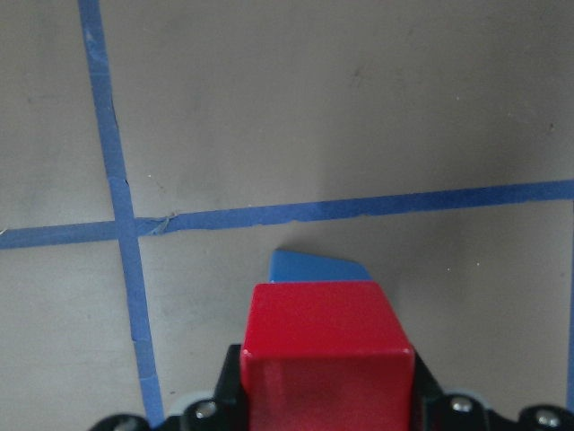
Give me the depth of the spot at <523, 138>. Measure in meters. Its depth is about 0.209 m.
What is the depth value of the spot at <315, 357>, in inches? I'd say 4.8 in.
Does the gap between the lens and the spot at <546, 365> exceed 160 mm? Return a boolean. true
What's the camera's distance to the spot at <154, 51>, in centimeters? Estimated at 20.0 cm.
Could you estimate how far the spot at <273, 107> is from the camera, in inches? The camera is 8.1 in from the spot at <273, 107>.
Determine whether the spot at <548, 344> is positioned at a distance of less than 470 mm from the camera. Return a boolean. true
